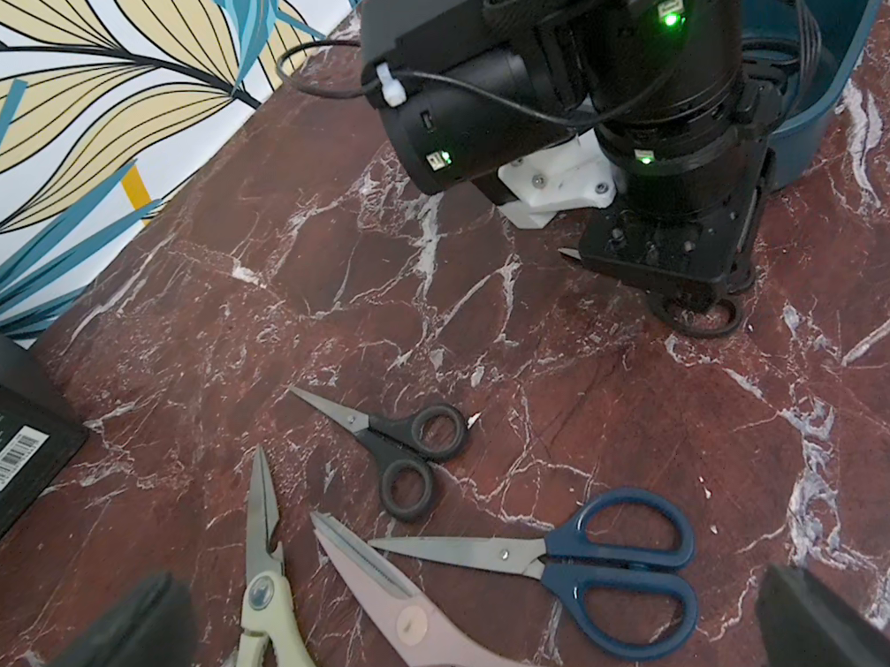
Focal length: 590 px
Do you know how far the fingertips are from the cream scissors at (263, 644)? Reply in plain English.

Around 280 mm, I'd say.

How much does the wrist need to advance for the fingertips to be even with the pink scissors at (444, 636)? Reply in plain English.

I'd say 114 mm.

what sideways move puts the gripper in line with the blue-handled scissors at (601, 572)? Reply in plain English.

Close to 59 mm to the right.

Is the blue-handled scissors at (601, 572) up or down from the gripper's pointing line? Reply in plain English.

Shift down.

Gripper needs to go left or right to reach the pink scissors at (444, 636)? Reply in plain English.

That's left.

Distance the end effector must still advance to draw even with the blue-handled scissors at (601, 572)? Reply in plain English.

About 121 mm, forward only.

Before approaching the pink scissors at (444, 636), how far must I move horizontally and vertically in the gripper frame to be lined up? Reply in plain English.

Shift 14 mm to the left and 194 mm down.

